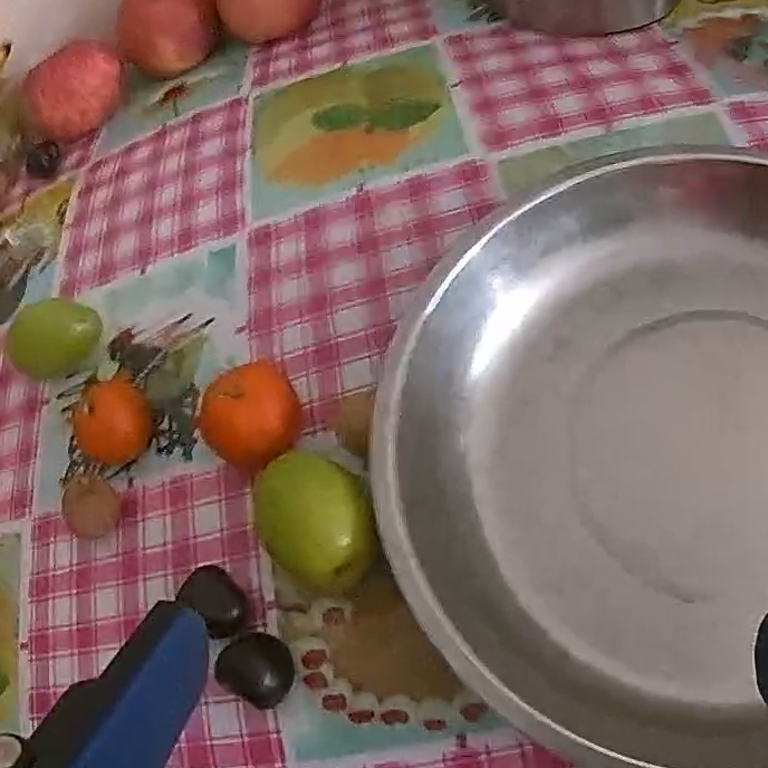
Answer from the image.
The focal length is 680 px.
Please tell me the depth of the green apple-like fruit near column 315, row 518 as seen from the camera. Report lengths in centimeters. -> Around 20.7 cm.
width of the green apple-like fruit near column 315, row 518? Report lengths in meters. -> Around 0.049 m.
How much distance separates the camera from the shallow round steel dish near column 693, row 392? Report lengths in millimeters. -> Around 240 mm.
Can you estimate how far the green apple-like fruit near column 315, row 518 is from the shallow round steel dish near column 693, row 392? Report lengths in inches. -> Around 5.5 in.
